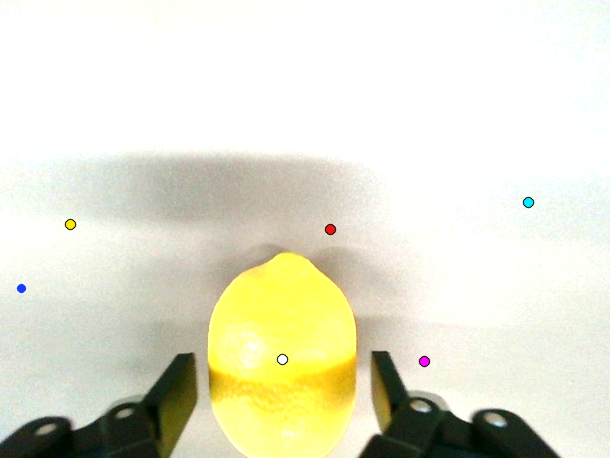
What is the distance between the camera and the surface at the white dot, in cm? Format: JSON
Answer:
{"value_cm": 12.6}
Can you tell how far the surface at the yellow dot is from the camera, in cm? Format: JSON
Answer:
{"value_cm": 17.3}
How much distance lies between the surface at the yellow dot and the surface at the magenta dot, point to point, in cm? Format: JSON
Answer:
{"value_cm": 18.3}
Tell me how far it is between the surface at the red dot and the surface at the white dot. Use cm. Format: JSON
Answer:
{"value_cm": 6.5}
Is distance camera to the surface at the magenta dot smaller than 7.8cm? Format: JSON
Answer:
{"value": false}
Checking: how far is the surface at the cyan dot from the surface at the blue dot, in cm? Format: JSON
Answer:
{"value_cm": 24.4}
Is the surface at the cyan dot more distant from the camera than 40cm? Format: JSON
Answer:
{"value": false}
